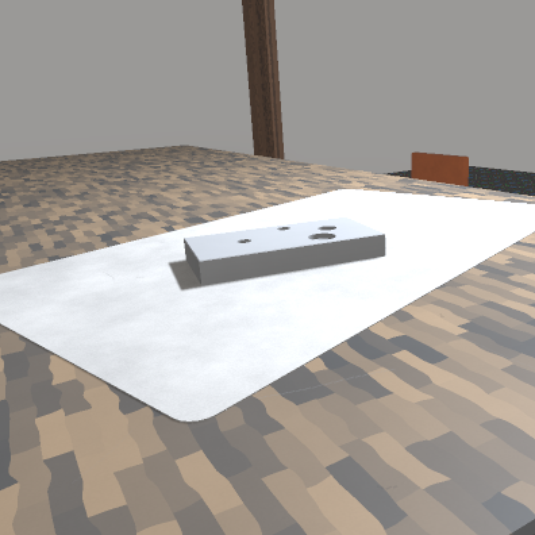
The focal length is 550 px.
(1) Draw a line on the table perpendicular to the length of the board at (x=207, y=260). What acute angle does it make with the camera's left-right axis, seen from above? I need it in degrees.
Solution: 75°
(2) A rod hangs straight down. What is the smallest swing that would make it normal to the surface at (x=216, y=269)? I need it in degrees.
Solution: 90°
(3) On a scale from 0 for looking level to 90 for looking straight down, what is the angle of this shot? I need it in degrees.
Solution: 17°
